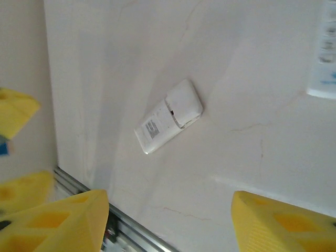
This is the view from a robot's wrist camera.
find the forward offset of the remote at 168,117 from the fingertips along the gripper's axis
201 mm

